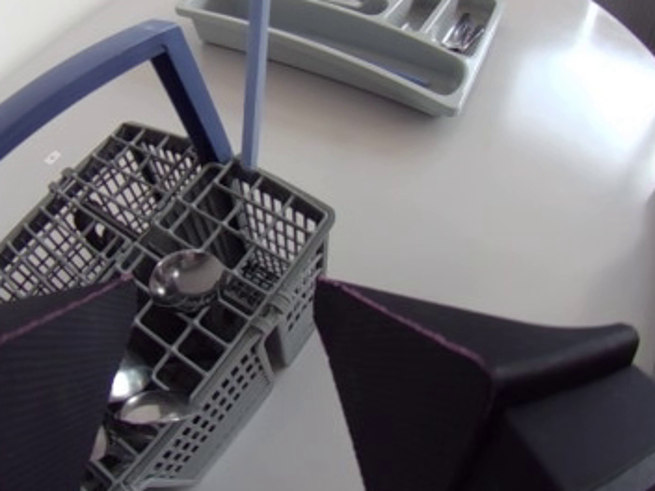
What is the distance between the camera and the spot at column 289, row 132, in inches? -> 15.5 in
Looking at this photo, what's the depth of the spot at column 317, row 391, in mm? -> 269 mm
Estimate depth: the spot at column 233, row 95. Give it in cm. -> 42.4 cm
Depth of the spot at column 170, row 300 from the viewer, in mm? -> 164 mm
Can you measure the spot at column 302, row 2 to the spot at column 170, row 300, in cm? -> 41.6 cm
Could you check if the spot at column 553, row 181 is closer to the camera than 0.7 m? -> Yes
